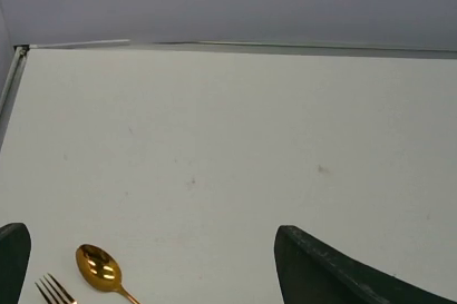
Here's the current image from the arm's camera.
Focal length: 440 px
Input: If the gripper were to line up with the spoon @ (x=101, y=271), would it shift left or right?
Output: left
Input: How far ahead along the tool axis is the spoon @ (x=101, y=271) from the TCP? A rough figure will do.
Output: roughly 17 cm
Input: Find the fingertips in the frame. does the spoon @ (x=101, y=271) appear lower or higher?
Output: lower
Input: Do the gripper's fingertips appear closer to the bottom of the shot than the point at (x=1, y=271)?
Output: no
